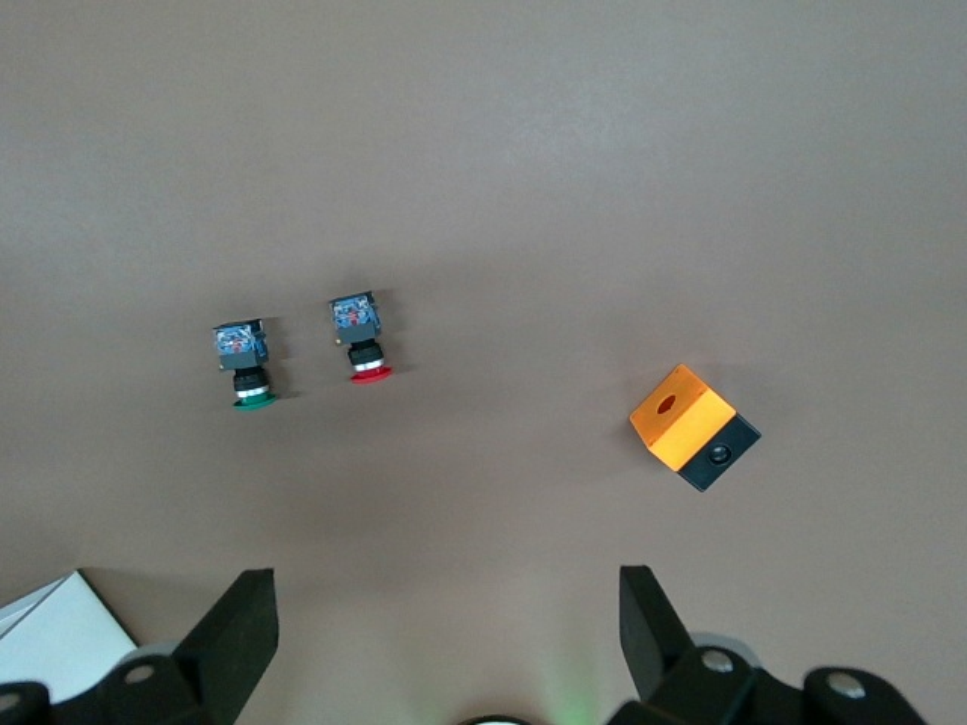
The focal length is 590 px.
Operator: Is the separation between the orange block located at [683, 414] and the tool tip below 27 inches? Reply YES or NO.
Robot: YES
